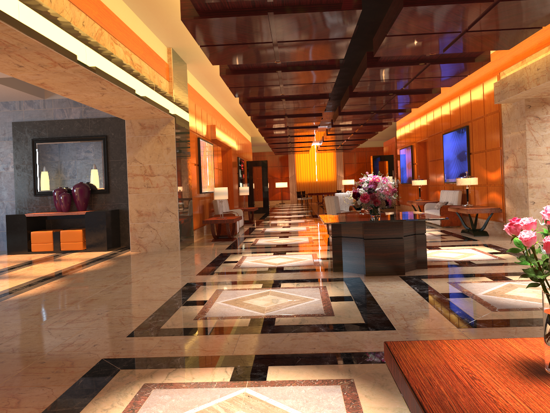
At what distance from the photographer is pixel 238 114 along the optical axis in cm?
1899

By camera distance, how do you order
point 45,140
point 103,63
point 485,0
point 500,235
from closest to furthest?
point 485,0, point 103,63, point 500,235, point 45,140

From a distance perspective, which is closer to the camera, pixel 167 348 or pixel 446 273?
pixel 167 348

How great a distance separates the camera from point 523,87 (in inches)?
333

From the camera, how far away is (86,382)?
314cm

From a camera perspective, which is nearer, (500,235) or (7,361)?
(7,361)

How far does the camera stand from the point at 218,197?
36.6 ft

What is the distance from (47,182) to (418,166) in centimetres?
1229

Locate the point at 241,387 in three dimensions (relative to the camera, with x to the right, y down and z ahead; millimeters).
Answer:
(-209, 1243, 2962)

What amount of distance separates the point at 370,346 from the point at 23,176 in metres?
10.0

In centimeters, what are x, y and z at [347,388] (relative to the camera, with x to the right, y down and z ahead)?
(44, 122, 288)

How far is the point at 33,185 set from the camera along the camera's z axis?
1097cm

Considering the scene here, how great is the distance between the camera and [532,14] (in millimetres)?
6018

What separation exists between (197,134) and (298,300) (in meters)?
8.10

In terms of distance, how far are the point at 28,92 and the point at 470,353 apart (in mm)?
10800

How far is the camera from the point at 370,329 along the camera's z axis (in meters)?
4.02

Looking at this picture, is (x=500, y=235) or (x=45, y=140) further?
(x=45, y=140)

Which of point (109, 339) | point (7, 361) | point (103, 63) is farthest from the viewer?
point (103, 63)

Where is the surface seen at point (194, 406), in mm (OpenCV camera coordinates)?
(-462, 1252, 2719)

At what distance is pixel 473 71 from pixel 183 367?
26.4 ft

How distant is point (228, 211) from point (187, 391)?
38.5ft

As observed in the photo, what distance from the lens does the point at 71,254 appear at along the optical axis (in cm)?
997

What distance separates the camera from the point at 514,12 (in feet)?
19.4
